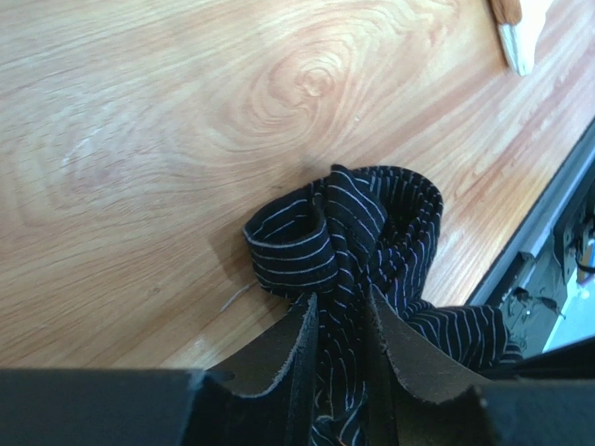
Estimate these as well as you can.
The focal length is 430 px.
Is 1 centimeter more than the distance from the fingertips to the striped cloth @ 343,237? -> no
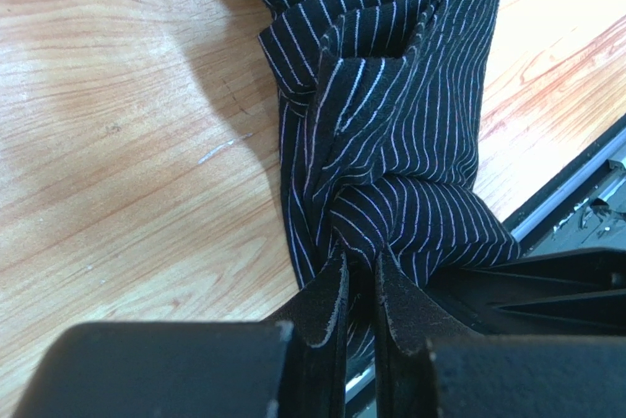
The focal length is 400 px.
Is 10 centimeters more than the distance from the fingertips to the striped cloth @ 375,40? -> yes
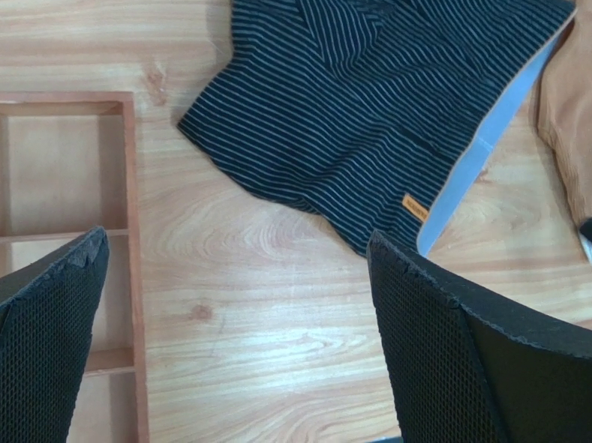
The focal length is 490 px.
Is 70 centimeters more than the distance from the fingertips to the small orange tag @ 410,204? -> yes
